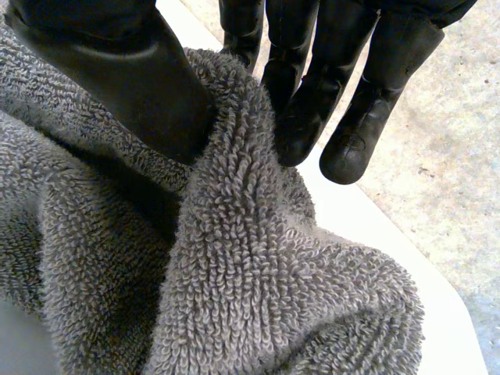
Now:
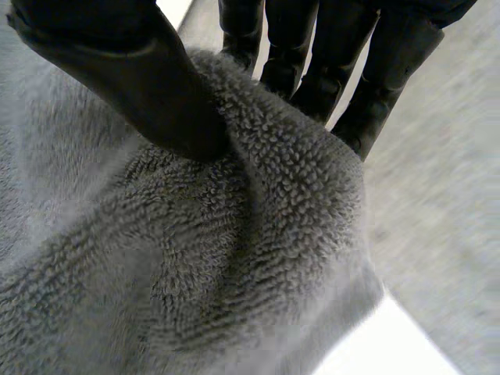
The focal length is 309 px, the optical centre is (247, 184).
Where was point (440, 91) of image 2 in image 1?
out of view
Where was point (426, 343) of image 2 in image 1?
[371, 205]
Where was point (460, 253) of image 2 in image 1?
[408, 114]
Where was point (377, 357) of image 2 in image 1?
[329, 215]
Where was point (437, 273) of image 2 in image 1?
[385, 138]
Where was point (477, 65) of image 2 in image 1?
out of view
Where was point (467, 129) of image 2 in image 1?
out of view
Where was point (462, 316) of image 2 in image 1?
[404, 176]
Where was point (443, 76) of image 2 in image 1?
out of view
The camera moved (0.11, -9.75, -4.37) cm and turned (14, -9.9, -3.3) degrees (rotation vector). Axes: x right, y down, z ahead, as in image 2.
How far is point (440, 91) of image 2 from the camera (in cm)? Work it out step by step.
In image 1: out of view, so can't triangulate
Depth by eye ~ 54.1 cm
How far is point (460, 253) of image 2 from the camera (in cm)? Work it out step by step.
In image 1: (408, 114)
Lens distortion: small
Without the rotation = (408, 114) rotated by (-14, 9.9, 3.3) degrees = (481, 199)
Disparity in y = 199 - 253 = -54 px
Pixels from centre = 199 - 184 = 15 px
Depth = (focal length * move down - pixels from centre * move ahead) / disparity = (309 * (-9.75) - 15 * (-4.37)) / (-54) = (-3012.75 - (-65.55)) / (-54) = -2947.2 / (-54) = 54.6 cm
